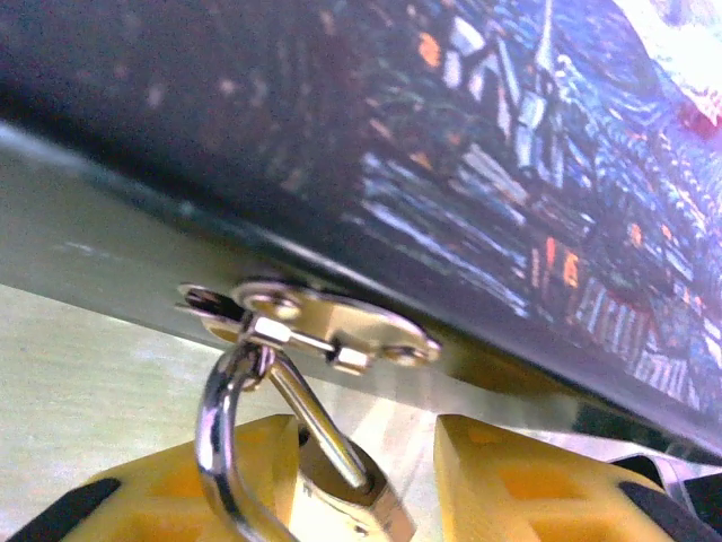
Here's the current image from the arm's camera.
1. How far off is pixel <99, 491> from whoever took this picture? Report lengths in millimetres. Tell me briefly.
The z-distance from the camera to pixel <99, 491> is 60 millimetres.
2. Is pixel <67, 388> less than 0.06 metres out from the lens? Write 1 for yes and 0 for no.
0
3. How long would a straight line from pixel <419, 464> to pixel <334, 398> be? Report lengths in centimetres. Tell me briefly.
Measured point to point, pixel <419, 464> and pixel <334, 398> are 4.1 centimetres apart.
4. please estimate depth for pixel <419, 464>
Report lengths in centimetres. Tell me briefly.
From the lens, pixel <419, 464> is about 14.7 centimetres away.
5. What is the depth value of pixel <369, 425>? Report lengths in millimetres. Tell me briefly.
Relative to the camera, pixel <369, 425> sits at a depth of 137 millimetres.
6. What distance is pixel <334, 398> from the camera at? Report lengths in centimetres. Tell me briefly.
The z-distance from the camera to pixel <334, 398> is 13.1 centimetres.
